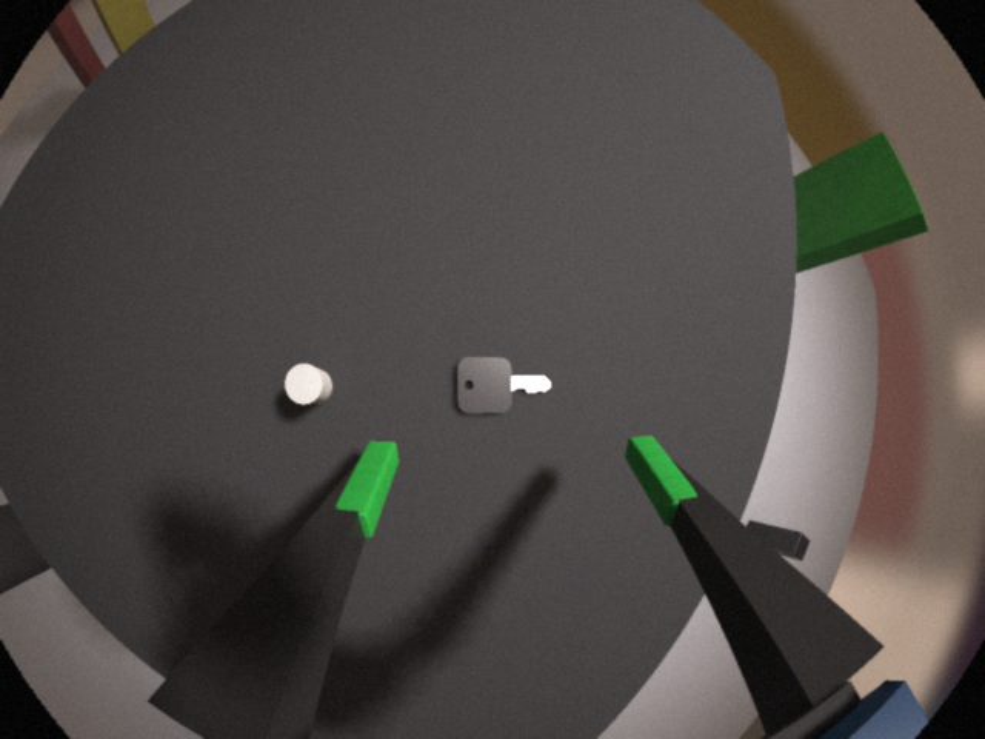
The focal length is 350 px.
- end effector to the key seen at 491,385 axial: 3.2 cm.
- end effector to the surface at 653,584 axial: 0.7 cm.
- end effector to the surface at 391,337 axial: 3.3 cm.
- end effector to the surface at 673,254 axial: 9.6 cm.
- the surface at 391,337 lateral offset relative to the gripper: Left: 4.9 cm.
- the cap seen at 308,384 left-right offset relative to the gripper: Left: 7.2 cm.
